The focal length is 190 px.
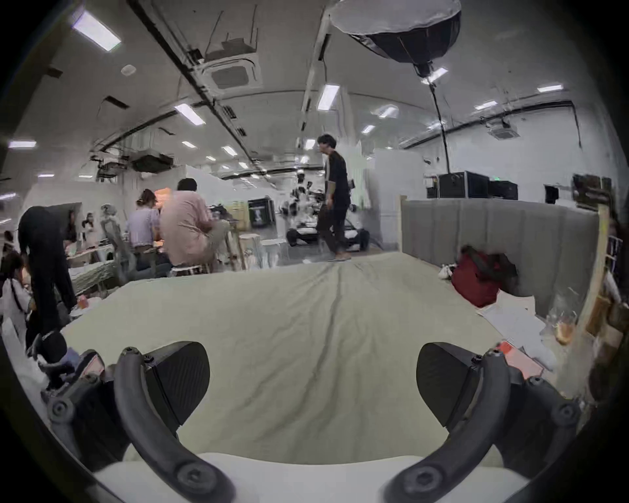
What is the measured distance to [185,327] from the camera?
0.478 metres

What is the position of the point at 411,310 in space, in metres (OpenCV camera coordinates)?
(0.308, 0.186, 0.520)

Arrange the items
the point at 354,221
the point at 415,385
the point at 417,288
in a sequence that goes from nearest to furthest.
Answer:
1. the point at 415,385
2. the point at 417,288
3. the point at 354,221

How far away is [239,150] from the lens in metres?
6.327

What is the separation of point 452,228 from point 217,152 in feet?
26.613

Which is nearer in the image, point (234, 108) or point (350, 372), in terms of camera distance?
point (350, 372)

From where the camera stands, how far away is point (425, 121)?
5.569 metres

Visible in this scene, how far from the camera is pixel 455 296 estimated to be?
539 mm

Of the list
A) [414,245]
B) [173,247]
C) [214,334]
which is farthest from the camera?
[173,247]

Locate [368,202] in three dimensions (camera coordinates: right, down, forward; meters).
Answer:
(1.045, -0.945, 3.436)

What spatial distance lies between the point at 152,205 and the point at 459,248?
8.091 feet

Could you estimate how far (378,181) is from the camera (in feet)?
9.491

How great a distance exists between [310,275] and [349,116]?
6.257 meters

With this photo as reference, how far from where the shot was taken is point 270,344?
42.9 centimetres

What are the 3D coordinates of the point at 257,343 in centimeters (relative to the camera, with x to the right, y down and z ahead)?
(-14.6, 23.8, 43.4)

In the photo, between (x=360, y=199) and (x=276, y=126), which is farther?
(x=276, y=126)

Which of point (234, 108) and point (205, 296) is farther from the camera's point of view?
point (234, 108)

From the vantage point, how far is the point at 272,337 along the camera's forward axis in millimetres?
458

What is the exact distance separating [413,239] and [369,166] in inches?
107.99

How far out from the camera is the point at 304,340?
443 mm

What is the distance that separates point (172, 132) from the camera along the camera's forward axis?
4.576m

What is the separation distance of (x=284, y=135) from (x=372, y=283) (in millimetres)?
7626

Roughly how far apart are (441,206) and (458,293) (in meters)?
0.423
